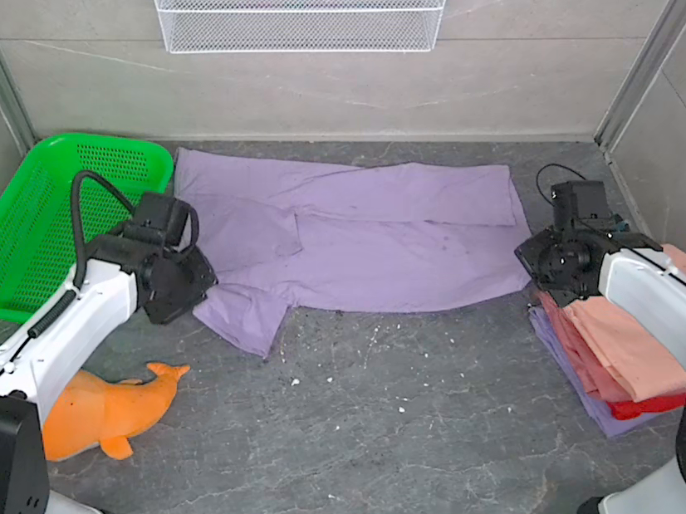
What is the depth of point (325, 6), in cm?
89.9
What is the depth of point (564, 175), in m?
1.179
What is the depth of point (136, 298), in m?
0.615
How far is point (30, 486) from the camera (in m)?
0.451
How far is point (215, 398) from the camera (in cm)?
89.6
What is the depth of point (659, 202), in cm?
112.0
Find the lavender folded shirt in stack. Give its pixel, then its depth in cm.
(616, 431), 85.8 cm
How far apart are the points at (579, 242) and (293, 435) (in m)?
0.467
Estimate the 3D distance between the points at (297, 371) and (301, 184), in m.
0.366
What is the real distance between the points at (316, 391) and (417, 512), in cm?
20.8
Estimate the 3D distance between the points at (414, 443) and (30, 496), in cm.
56.2
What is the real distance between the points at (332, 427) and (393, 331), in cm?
18.2
